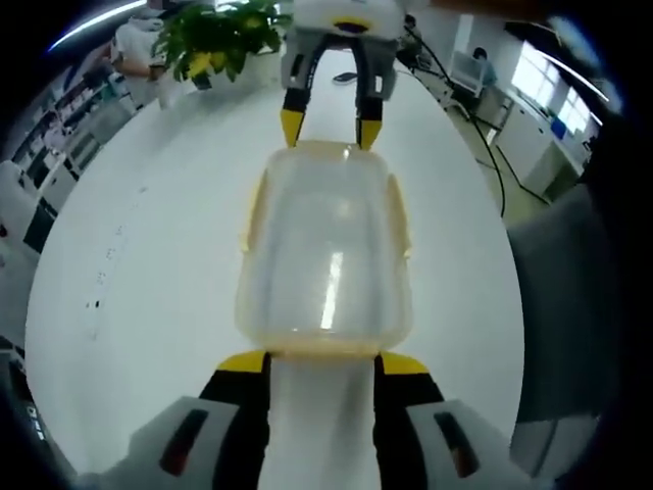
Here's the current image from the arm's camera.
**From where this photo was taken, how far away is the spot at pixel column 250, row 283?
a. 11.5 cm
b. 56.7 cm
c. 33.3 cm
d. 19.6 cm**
d.

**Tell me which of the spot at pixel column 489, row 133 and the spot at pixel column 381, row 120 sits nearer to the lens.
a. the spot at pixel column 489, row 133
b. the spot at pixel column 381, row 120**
b.

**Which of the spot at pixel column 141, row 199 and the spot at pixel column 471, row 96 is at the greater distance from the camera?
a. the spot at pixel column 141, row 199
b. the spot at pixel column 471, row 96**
b.

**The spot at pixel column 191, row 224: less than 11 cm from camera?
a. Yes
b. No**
b.

